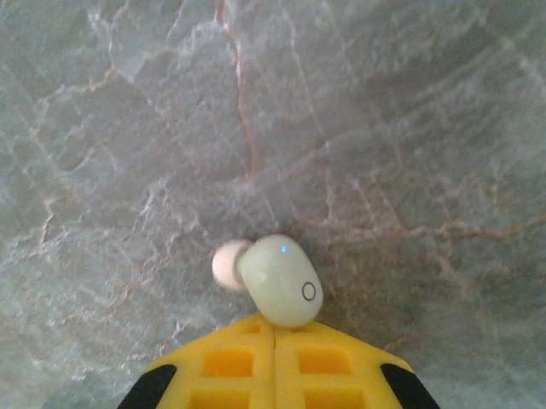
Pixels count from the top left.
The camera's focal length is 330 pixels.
**wrist cam: the pale mint earbud above or below the jaws' center line, how far
Give it in millimeters. A rough figure will do. Positive means up.**
27

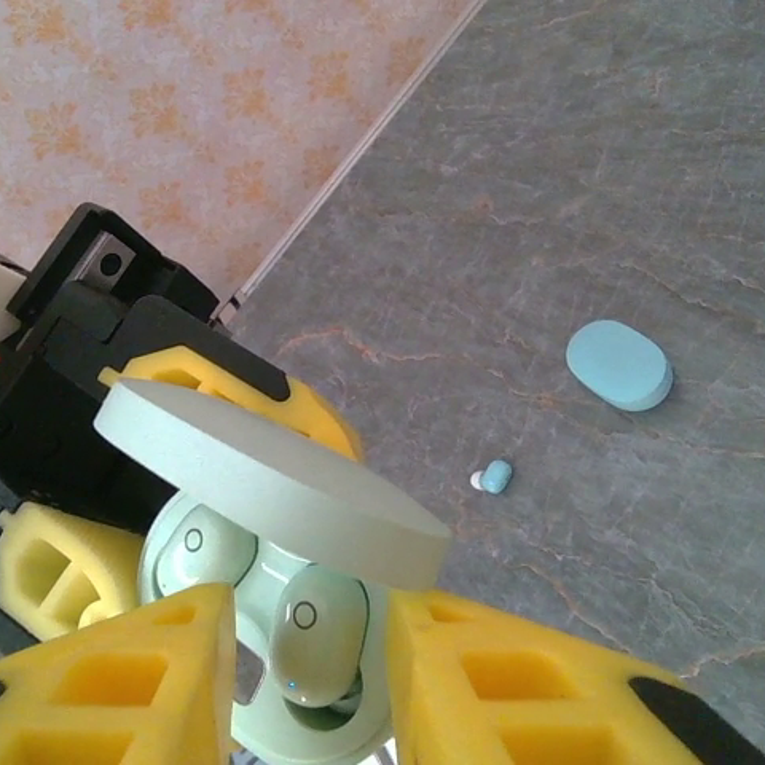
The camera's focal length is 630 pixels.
**wrist cam: the earbud @ [321, 628] above or below the jaws' center line, how far
Give it in millimeters. A rough figure will do. Use signs: + is up.**
-4

